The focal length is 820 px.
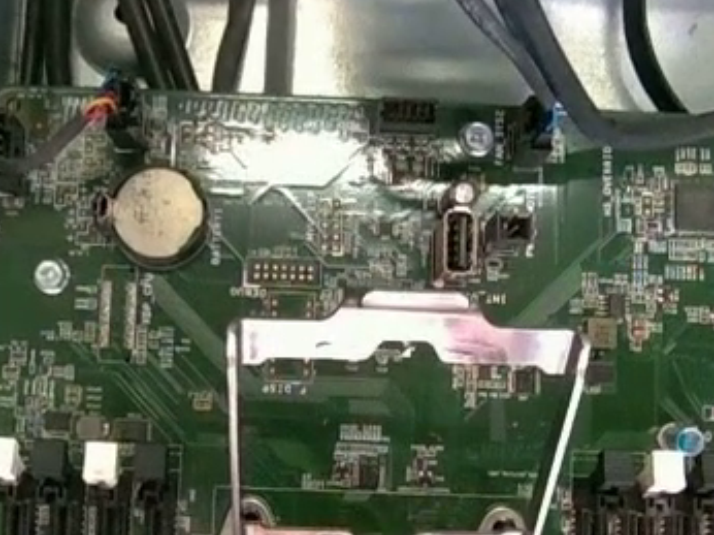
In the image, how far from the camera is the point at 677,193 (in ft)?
0.640

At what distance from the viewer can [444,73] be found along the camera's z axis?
0.212 m

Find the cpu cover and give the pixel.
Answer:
(399, 348)

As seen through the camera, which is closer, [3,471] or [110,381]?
[3,471]

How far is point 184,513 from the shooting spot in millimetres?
172

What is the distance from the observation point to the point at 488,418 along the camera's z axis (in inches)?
7.16

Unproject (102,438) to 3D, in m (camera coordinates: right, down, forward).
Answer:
(-0.056, 0.037, 0.174)

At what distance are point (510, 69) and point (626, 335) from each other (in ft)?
0.239

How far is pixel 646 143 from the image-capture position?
0.610 ft

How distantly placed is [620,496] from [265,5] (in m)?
0.144

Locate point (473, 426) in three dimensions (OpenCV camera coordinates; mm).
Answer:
(26, 35, 181)

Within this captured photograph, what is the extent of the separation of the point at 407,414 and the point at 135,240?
0.232 feet

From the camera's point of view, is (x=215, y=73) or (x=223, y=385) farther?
(x=215, y=73)

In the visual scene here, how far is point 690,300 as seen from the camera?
0.191 metres

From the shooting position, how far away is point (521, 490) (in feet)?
0.588

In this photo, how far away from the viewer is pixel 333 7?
0.699 ft

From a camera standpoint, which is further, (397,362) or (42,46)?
(42,46)

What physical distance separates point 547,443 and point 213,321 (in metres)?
0.078
